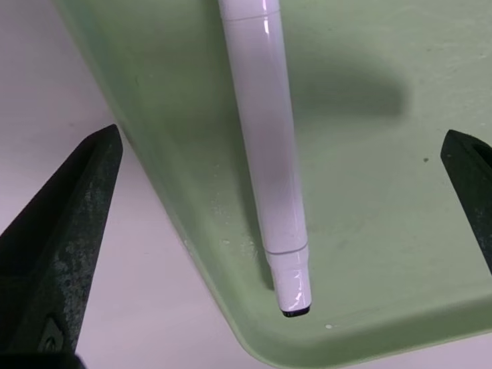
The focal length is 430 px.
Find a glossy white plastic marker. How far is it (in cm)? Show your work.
Position in the image: (261, 27)
Edge pixels: (239, 117), (291, 109)
Size in pixels = sqrt((291 - 239)^2 + (117 - 109)^2) = 53 px
Actual size: about 1.5 cm
Distance from the camera = focal length * actual size / size in pixels = 430 * 1.5 / 53 = 12.2 cm
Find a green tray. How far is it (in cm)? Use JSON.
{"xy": [484, 25], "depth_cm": 12.9}
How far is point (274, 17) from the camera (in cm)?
11.4
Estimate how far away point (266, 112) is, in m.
0.126
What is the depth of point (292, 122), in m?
0.132
